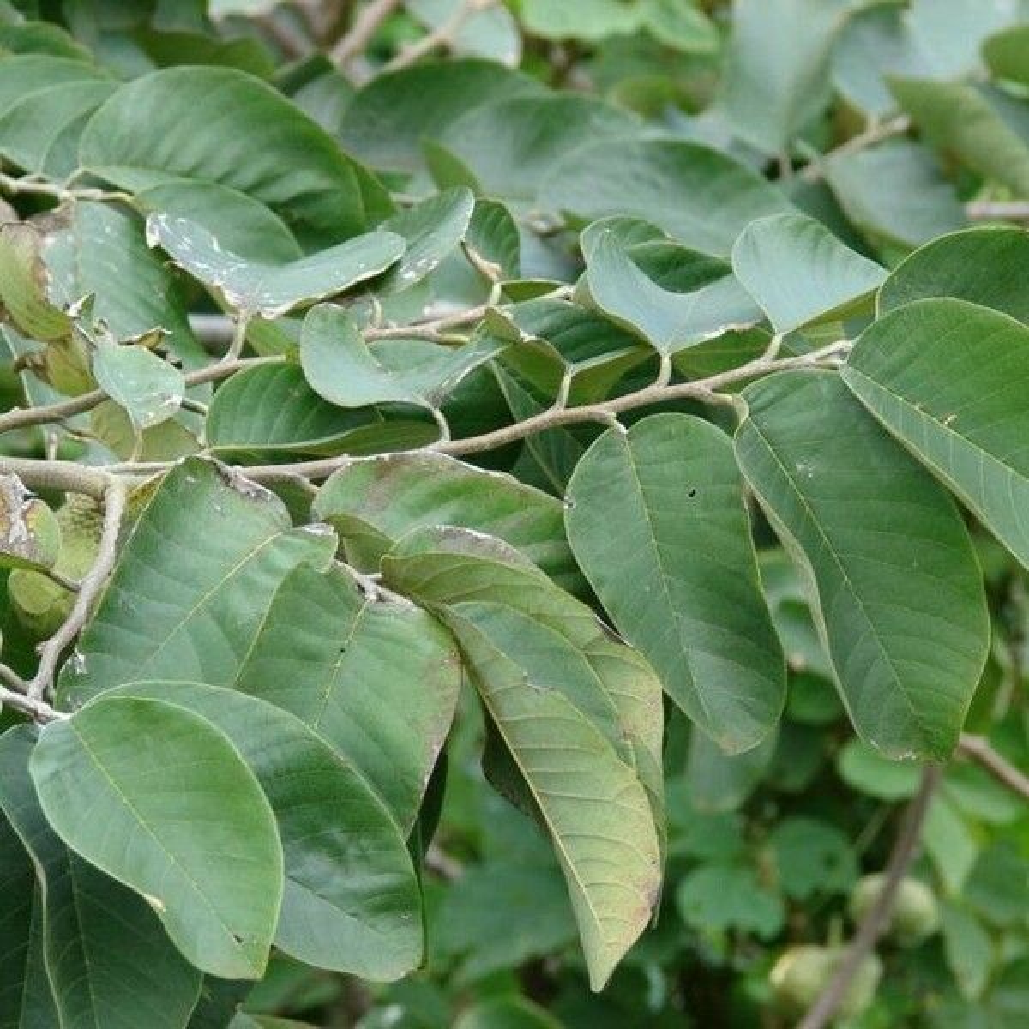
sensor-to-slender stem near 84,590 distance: 29.1in.
